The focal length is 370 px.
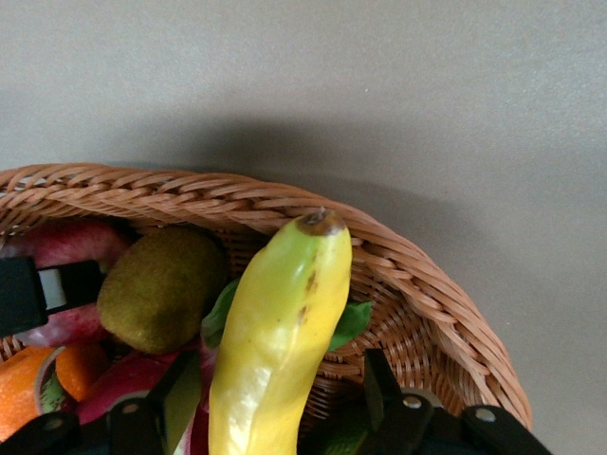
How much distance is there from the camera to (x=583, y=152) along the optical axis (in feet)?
0.545

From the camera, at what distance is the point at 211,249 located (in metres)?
0.202

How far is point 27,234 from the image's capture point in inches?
7.72

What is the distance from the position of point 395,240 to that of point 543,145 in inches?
3.74

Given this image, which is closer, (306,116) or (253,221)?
(253,221)

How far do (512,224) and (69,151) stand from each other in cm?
27.5

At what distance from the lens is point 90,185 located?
173 millimetres

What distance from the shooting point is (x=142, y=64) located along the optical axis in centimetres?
21.3

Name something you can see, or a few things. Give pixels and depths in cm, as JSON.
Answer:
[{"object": "banana", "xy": [275, 340], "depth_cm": 12.2}, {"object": "brown kiwi", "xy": [161, 284], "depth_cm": 17.9}]

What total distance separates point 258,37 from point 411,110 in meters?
0.088

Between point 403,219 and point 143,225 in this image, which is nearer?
point 403,219

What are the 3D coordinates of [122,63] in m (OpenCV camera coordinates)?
(-0.109, -0.098, 0.216)

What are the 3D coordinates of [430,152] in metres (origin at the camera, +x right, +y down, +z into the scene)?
(0.062, -0.039, 0.184)

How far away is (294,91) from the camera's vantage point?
0.194 meters

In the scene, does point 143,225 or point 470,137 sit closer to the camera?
point 470,137

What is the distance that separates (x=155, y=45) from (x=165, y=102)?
0.031 metres

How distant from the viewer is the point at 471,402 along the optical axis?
156mm

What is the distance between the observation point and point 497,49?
0.538 feet
